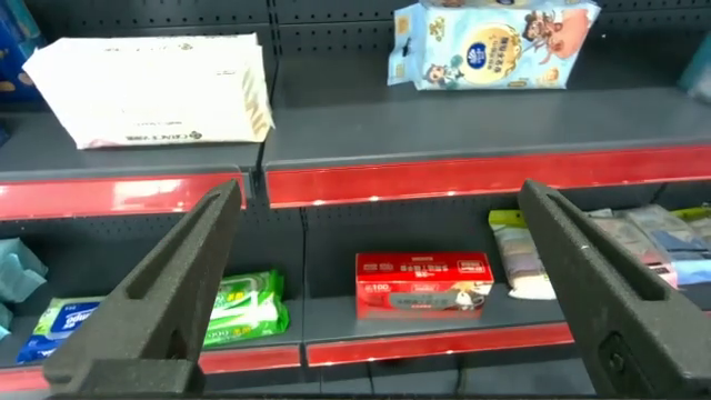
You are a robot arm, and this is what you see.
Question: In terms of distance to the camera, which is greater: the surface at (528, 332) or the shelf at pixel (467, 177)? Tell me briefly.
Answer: That's the surface at (528, 332).

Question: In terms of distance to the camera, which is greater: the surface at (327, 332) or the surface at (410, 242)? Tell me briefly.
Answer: That's the surface at (410, 242).

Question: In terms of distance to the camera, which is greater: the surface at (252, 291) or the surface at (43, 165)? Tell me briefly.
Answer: That's the surface at (252, 291).

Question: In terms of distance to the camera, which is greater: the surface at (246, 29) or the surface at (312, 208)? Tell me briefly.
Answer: That's the surface at (312, 208).

